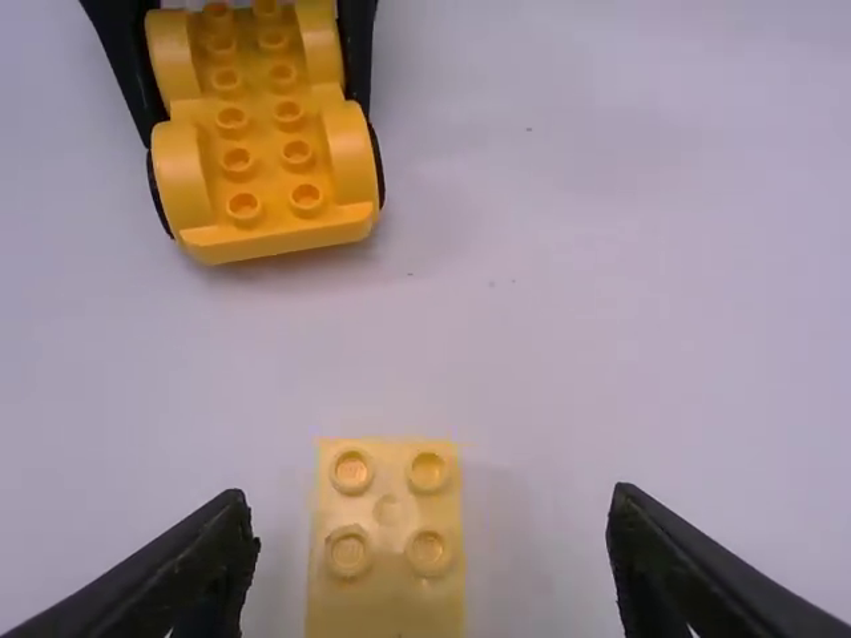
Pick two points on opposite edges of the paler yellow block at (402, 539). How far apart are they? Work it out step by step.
Actual size ~ 3.0 cm
Endpoints: (311, 538), (461, 541)
Size in pixels = sqrt((461 - 311)**2 + (541 - 538)**2) = 150 px
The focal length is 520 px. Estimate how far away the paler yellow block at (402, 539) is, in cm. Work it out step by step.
Depth = focal length * actual size / size in pixels = 520 * 3.0 / 150 = 10.4 cm
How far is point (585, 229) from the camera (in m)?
0.183
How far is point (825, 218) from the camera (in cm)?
20.3
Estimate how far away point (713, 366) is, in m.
0.163
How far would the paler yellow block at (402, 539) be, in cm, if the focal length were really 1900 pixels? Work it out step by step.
Depth = focal length * actual size / size in pixels = 1900 * 3.0 / 150 = 38.0 cm
